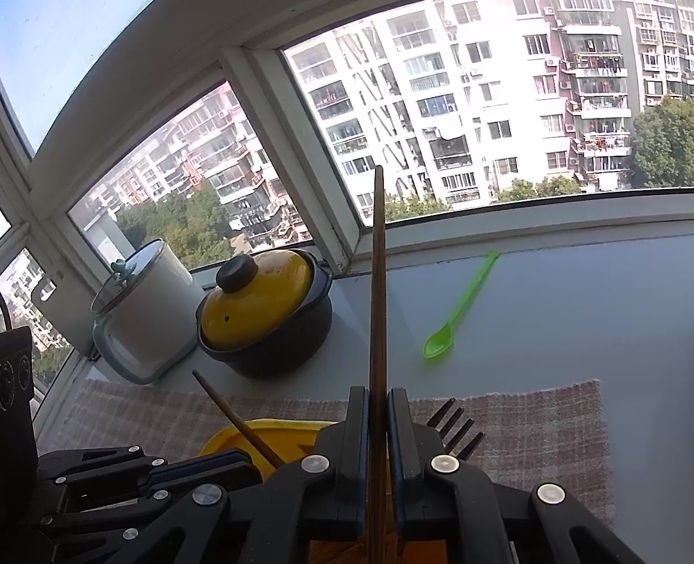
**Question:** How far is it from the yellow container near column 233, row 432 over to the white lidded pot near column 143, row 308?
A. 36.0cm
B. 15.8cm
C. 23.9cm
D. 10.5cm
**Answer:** A

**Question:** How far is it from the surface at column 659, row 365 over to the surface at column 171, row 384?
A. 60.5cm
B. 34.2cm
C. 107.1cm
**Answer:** A

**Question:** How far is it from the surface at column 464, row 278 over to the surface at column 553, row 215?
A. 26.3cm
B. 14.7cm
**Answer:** B

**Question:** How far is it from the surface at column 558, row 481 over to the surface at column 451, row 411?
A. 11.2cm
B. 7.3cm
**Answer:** A

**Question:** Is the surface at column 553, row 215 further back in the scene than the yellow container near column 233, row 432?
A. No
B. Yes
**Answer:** B

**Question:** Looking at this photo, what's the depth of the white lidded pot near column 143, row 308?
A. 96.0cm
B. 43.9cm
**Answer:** B

